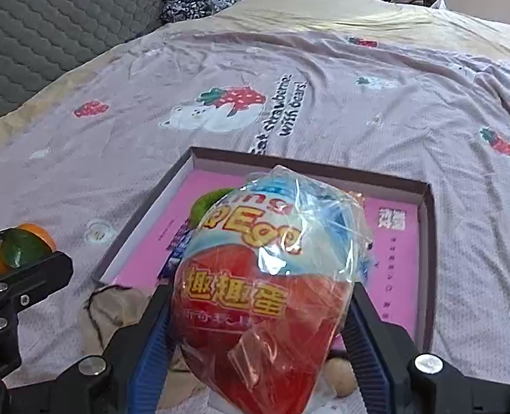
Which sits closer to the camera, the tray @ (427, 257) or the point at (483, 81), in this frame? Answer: tray @ (427, 257)
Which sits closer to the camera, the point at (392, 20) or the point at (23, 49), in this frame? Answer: point at (23, 49)
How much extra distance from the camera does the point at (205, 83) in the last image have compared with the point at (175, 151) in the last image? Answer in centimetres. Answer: 15.9
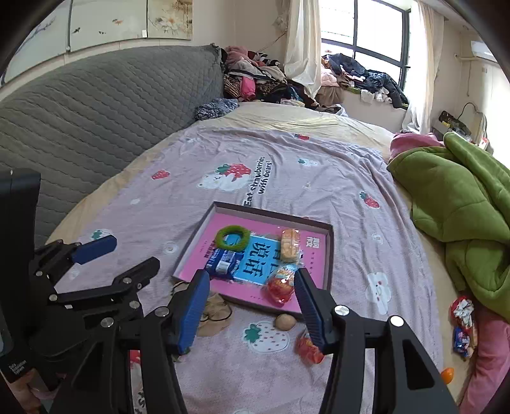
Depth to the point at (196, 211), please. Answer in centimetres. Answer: 50.1
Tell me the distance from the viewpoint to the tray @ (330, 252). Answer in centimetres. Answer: 39.5
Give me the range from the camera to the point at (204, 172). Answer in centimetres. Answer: 62.5
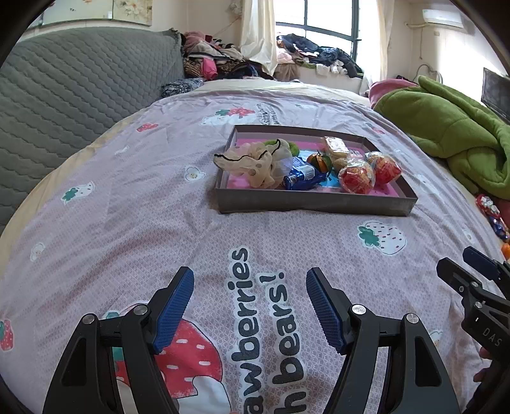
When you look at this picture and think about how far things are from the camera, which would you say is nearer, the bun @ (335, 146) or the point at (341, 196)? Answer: point at (341, 196)
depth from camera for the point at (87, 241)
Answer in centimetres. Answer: 18.4
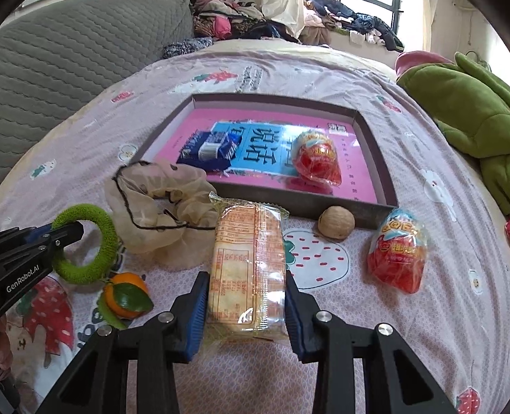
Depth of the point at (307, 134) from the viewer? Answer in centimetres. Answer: 21.1
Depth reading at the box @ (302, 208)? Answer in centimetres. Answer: 19.1
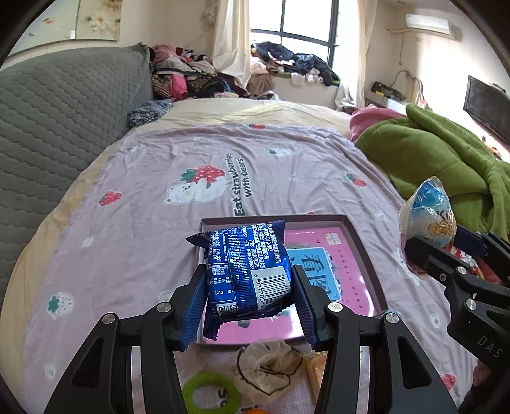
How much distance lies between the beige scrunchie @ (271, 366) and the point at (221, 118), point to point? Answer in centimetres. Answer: 101.9
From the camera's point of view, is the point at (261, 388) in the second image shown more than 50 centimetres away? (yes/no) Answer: no
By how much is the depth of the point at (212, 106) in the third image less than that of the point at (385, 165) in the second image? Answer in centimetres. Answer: 8.8
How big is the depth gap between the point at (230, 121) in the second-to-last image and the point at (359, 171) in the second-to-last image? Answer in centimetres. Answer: 7.4
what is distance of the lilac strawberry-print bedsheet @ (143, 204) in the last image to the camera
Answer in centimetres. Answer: 40.9
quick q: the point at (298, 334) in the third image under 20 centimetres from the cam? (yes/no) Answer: yes
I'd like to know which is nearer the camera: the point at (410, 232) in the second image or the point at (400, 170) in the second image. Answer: point at (410, 232) in the second image
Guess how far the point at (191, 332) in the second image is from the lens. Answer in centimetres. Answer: 7.7
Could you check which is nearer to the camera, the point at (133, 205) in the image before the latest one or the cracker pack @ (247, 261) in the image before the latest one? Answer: cracker pack @ (247, 261) in the image before the latest one
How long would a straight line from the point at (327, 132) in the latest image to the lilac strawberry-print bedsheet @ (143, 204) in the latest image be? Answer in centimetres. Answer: 79.5
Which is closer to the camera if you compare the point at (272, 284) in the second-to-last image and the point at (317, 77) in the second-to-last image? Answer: point at (272, 284) in the second-to-last image
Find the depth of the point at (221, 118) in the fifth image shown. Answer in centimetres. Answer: 91.2
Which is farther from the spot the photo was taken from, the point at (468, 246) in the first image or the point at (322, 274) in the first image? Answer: point at (468, 246) in the first image
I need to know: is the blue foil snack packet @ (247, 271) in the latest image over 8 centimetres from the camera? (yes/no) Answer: yes
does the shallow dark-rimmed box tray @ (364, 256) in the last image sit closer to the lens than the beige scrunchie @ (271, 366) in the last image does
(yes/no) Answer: no
